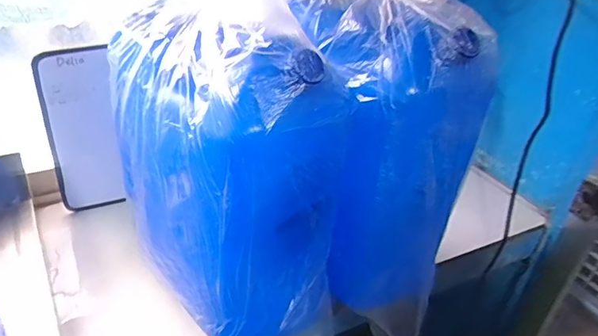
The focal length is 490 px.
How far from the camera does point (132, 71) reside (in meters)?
0.56

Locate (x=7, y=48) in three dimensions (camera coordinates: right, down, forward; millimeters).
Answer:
(-455, -187, 710)

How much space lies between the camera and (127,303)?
70.1 centimetres

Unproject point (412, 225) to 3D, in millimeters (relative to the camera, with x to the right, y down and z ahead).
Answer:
(142, 73, 643)

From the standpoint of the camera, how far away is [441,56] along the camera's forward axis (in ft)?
1.77

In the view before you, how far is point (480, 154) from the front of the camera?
1.09m

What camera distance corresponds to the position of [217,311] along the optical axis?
0.60 m

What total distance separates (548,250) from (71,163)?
889mm

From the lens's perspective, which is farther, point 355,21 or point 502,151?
point 502,151

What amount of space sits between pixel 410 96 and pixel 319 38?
0.496 feet

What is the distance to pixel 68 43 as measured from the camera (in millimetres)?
755

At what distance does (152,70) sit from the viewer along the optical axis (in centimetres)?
53.0

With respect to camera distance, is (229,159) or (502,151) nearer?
(229,159)

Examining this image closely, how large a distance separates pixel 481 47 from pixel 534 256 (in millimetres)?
598

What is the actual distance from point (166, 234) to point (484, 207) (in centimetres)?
69.3

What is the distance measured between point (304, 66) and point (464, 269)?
64.5 centimetres

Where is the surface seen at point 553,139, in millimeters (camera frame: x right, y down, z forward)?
(458, -53, 951)

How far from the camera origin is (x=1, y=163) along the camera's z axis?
0.78 m

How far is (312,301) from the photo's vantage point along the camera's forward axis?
62.0 cm

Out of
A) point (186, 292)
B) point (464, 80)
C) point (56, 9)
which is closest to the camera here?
point (464, 80)

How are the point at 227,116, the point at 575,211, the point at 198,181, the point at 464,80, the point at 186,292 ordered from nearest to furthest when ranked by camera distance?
the point at 227,116, the point at 198,181, the point at 464,80, the point at 186,292, the point at 575,211

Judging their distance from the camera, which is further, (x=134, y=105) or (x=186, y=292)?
(x=186, y=292)

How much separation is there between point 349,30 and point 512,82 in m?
0.54
